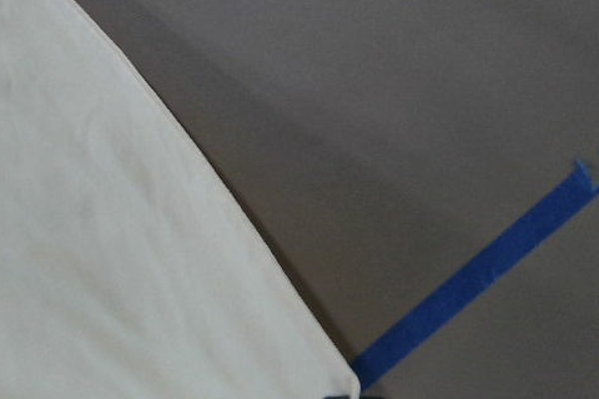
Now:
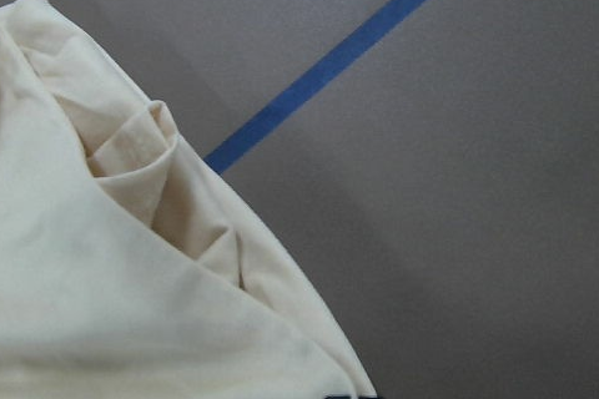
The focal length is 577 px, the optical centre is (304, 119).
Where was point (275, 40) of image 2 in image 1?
out of view
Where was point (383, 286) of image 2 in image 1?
out of view
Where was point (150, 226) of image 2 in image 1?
out of view
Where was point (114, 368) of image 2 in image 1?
out of view
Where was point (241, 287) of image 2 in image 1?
out of view
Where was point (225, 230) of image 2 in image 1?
out of view
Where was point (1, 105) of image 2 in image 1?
out of view
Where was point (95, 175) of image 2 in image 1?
out of view
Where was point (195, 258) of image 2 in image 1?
out of view
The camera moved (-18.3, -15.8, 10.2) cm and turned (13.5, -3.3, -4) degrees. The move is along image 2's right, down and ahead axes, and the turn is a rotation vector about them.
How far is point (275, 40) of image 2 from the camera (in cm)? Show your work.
Same point in image 1: out of view, so can't triangulate
Depth ~ 23.8 cm
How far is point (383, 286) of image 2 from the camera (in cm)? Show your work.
Same point in image 1: out of view, so can't triangulate
Depth ~ 19.8 cm
